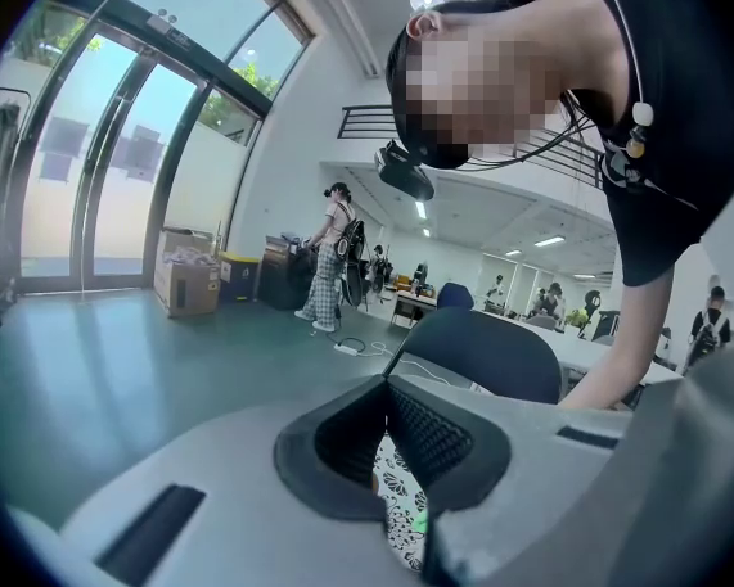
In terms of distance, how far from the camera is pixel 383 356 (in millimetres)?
1851

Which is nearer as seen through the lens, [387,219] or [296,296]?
[296,296]

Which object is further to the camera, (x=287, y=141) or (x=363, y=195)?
(x=363, y=195)

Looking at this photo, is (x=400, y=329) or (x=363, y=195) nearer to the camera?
(x=400, y=329)

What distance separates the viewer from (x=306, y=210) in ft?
10.20

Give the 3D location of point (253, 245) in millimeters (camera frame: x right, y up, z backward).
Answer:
(-1583, 645, -2464)

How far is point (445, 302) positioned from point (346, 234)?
1.32m

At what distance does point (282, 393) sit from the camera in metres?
1.05

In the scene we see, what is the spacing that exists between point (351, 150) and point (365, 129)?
57.5 cm

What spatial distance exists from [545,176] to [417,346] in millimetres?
3106

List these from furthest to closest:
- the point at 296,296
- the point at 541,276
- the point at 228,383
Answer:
the point at 541,276
the point at 296,296
the point at 228,383

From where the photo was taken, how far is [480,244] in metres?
5.06

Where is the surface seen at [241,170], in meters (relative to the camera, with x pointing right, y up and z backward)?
(-1.717, 1.620, -2.075)

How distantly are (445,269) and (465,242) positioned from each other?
3.427 feet

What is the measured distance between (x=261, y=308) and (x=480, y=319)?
7.468 feet

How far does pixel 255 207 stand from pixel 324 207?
58.47 inches

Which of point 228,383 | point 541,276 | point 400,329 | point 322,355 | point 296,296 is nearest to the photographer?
point 228,383

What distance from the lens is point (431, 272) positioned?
18.988 ft

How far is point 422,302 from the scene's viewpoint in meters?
2.58

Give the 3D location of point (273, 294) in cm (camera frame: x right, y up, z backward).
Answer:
(-115.3, -2.4, -227.4)

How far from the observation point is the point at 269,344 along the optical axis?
150.3cm

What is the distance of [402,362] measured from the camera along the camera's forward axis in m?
1.74

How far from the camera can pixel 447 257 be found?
5503 millimetres
